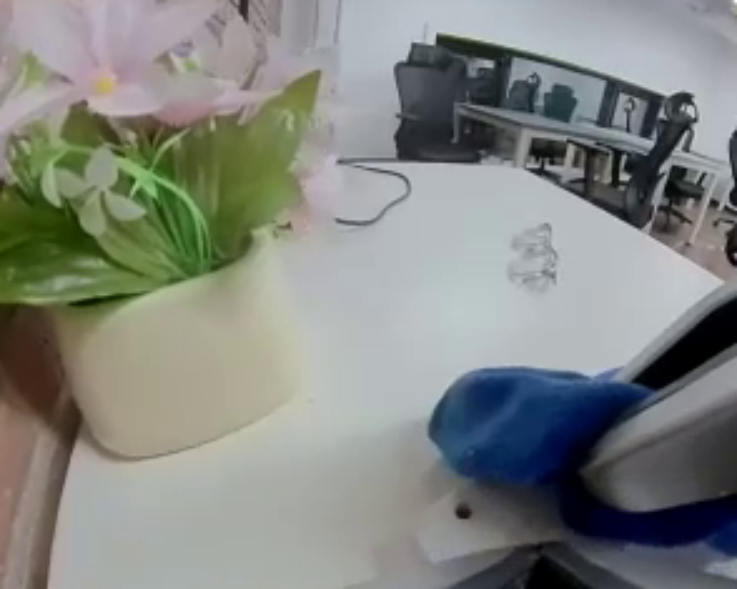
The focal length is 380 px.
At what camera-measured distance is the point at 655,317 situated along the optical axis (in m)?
0.258

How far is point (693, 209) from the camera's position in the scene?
2.552 meters

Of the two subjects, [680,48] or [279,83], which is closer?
[279,83]

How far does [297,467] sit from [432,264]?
0.225 meters

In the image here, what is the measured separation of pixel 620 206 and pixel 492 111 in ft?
4.078

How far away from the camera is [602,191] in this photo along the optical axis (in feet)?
6.162

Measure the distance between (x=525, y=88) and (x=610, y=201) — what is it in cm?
224.6

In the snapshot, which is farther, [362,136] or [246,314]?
[362,136]

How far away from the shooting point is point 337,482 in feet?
0.537

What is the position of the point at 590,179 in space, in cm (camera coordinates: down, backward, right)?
(-68.9, -182.6, 115.8)

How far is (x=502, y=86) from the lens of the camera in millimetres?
3393

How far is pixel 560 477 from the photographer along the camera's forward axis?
0.089 m

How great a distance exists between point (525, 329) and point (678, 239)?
329.3 centimetres

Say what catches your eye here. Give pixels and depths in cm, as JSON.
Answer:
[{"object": "white plastic power strip", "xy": [457, 525], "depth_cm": 13.5}]

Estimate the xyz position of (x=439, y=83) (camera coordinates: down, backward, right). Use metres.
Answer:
(-1.570, -2.697, 0.421)

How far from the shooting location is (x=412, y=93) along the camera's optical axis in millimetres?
2712

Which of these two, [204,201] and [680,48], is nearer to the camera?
[204,201]

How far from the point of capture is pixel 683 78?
3227mm
